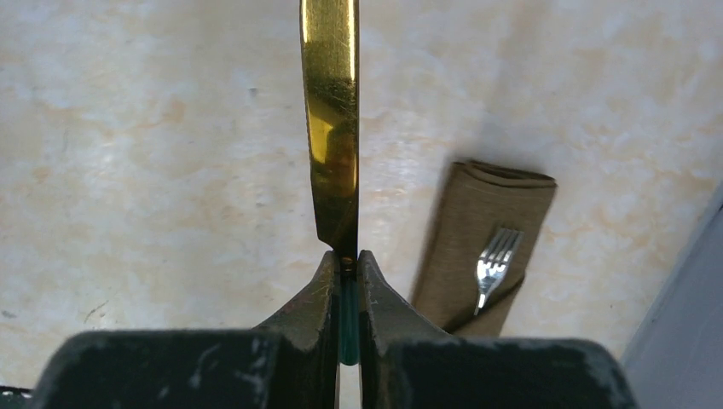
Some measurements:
<question>I need the actual distance from pixel x=213, y=170 to pixel x=93, y=271, not the on-screen one. In cm, please. Leave out the unit.</question>
<answer>13.4</answer>
<question>Less than 20 cm from the camera: is that where pixel x=454, y=302 is? Yes or no?</question>
<answer>no</answer>
<question>What's the depth to pixel x=615, y=304, in cm? Leave out the unit.</question>
<answer>33.4</answer>
<question>Tell me how far into the scene pixel x=213, y=170 sits, measured from the camera. In cm, please. Leave out the unit.</question>
<answer>27.3</answer>
<question>distance from camera to pixel x=93, y=271, in cm? Leave out the unit.</question>
<answer>29.4</answer>
<question>Judge whether pixel x=544, y=27 lies more than 10 cm away from the camera. Yes or no?</question>
<answer>yes</answer>
